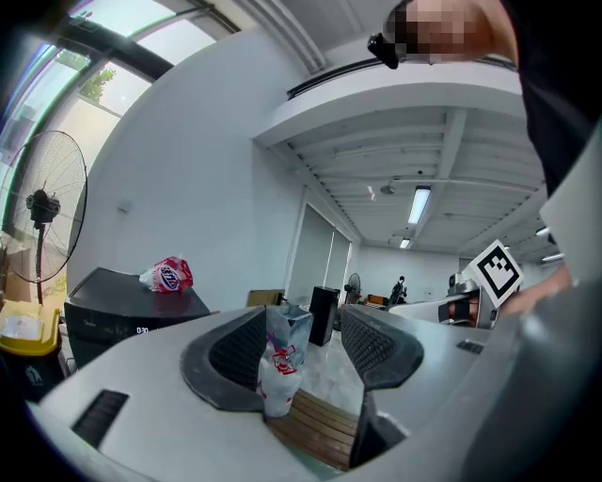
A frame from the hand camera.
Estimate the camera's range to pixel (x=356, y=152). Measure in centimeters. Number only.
160.2
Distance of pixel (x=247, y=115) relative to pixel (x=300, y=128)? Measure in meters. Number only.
0.736
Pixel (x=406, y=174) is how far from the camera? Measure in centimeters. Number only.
167.8
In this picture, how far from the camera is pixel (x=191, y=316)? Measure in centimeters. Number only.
44.5
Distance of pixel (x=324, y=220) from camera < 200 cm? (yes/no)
No
